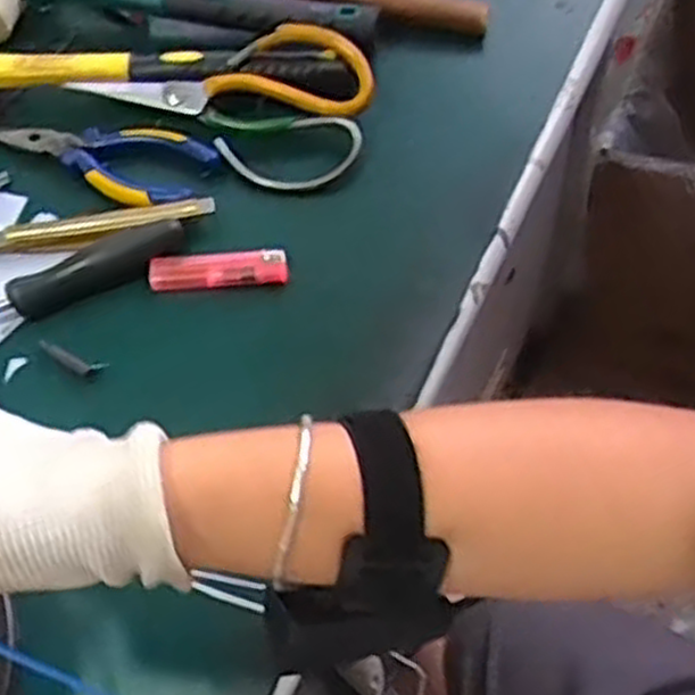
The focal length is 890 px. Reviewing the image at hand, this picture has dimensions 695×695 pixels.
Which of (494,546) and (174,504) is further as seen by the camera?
(494,546)

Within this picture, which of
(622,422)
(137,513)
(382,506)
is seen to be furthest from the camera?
(622,422)

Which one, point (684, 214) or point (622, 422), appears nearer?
point (622, 422)

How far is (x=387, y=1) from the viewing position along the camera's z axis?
0.619 meters

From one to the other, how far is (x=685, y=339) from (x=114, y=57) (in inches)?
32.73

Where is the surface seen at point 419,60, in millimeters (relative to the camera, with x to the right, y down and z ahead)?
(48, -185, 608)

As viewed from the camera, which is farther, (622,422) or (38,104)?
(38,104)

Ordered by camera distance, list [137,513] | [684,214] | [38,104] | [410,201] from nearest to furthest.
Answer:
[137,513], [410,201], [38,104], [684,214]

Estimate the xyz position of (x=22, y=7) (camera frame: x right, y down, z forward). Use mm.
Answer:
(-217, -225, 636)

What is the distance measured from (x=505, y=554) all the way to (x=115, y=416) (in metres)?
0.277

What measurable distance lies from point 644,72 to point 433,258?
23.24 inches

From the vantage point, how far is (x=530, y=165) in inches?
22.06

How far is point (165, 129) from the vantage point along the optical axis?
1.899 feet

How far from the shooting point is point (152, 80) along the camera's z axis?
0.585 metres

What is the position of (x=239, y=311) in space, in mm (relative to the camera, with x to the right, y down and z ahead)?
(-62, -19, 520)

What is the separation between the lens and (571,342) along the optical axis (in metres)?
1.292

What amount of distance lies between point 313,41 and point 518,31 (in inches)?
5.66

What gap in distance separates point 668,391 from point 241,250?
0.911 metres

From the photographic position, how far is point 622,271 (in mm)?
1108

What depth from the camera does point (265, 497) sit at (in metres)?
0.274

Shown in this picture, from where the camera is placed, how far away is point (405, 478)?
289mm

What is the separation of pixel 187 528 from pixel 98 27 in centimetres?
47.5

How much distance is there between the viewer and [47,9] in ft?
2.147
